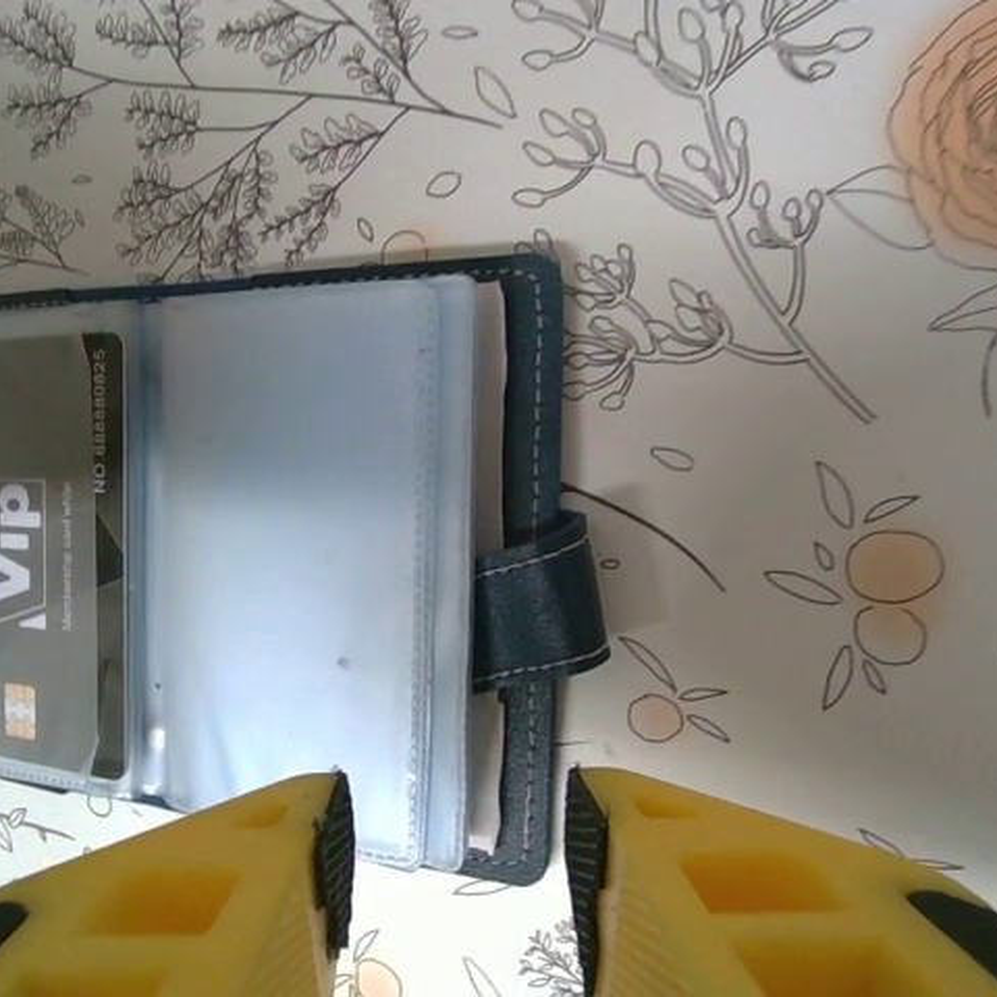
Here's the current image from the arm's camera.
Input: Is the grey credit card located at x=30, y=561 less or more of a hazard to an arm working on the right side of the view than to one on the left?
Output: less
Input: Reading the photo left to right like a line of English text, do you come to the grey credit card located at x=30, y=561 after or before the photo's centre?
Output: before
